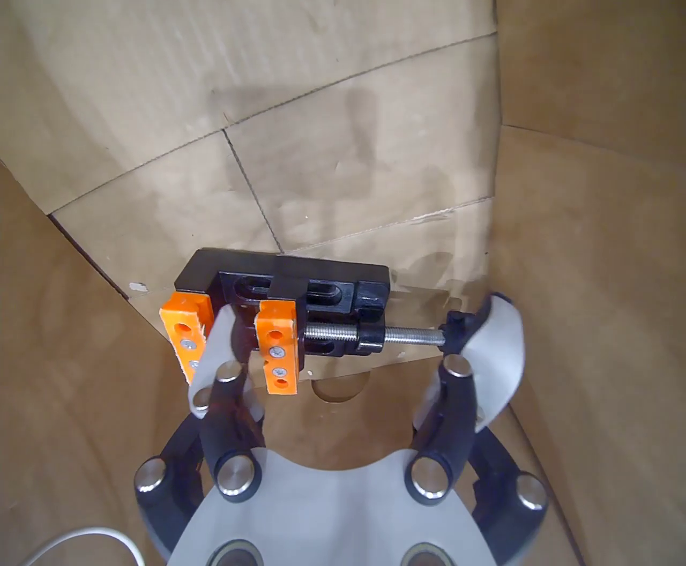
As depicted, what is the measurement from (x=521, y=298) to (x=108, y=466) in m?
0.226

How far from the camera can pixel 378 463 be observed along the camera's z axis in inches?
2.45

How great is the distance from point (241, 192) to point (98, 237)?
8.9cm

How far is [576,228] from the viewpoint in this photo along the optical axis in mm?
73

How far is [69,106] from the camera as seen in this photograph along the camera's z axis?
0.329 ft

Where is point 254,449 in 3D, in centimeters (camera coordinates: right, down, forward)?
(-2.1, 4.0, 6.6)

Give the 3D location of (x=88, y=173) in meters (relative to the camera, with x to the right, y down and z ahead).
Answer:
(-0.122, -0.057, 0.119)

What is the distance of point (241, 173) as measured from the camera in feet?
0.396

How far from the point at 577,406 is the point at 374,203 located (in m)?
0.114

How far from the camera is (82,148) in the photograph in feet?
0.365

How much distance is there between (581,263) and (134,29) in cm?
17.5

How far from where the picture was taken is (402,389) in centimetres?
18.7

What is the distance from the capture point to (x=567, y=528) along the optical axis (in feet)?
0.358

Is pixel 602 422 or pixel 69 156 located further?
pixel 69 156

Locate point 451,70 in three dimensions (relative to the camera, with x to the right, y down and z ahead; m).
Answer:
(0.043, -0.084, 0.094)

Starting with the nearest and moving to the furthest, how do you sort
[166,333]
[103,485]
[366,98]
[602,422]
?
[602,422]
[366,98]
[103,485]
[166,333]

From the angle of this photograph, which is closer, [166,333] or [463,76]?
[463,76]

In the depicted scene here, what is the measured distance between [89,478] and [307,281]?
0.147 metres

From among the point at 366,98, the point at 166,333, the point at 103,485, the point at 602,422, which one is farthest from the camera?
the point at 166,333

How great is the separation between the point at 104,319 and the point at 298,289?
0.403 feet

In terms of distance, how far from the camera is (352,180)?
122 millimetres

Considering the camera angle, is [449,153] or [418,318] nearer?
[449,153]

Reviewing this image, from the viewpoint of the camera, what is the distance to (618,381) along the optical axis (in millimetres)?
69
